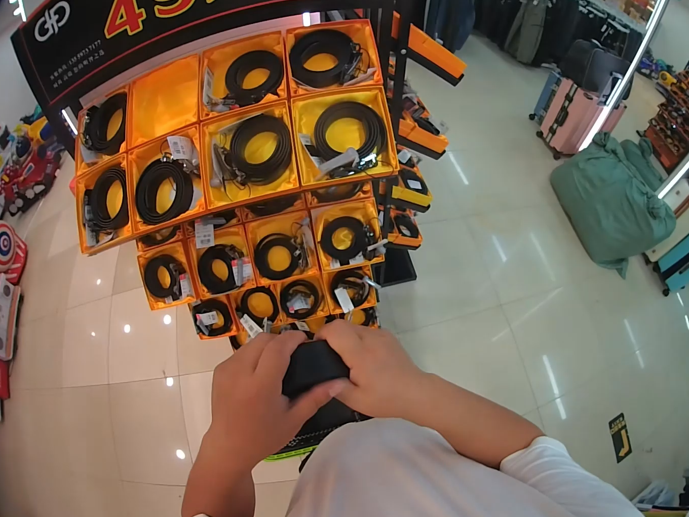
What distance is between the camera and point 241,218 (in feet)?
2.234

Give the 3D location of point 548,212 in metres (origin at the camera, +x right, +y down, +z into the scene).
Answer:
(1.310, -0.322, 1.686)

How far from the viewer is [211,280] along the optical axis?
0.710 meters

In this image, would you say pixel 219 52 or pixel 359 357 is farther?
pixel 219 52

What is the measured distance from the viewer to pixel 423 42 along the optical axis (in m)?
0.576

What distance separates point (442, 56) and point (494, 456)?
809mm

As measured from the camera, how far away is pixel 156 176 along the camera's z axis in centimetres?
44.6

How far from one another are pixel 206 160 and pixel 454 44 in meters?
3.535

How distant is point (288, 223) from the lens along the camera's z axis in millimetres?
703

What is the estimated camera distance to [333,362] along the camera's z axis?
0.895ft

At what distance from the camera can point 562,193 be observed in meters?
1.698

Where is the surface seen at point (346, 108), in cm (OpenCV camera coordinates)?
(-0.4, -23.6, 45.0)

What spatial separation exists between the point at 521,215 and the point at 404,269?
842 millimetres

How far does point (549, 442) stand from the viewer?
0.839 feet

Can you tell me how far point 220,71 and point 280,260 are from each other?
0.471 m

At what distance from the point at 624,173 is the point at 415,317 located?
1.750 m

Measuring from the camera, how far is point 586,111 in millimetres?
1571

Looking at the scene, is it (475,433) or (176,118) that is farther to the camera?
(176,118)

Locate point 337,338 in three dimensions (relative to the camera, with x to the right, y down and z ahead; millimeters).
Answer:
(-7, 71, 272)

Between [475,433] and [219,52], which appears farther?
[219,52]

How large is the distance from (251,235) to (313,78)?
1.226ft
